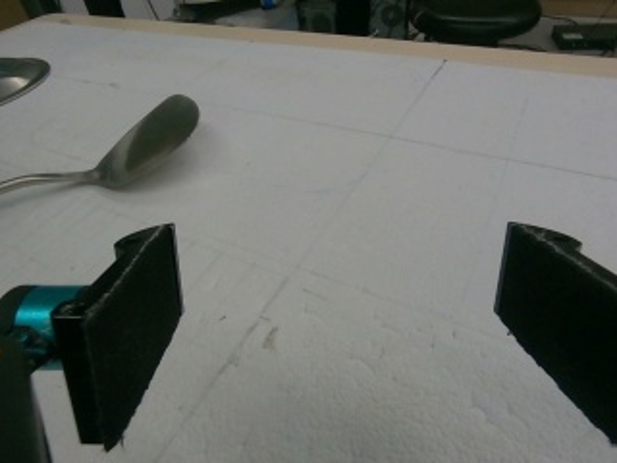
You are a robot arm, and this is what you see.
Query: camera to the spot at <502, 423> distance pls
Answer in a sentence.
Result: The camera's distance to the spot at <502, 423> comes out to 144 millimeters.
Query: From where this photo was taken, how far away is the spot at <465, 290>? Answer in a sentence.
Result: The spot at <465, 290> sits 185 millimeters from the camera.
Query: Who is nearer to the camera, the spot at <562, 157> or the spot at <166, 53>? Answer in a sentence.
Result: Of the spot at <562, 157> and the spot at <166, 53>, the shallower in depth is the spot at <562, 157>.
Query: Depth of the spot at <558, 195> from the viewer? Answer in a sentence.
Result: Relative to the camera, the spot at <558, 195> sits at a depth of 223 millimeters.
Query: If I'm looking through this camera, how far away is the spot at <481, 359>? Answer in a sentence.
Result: In camera coordinates, the spot at <481, 359> has a depth of 161 millimeters.
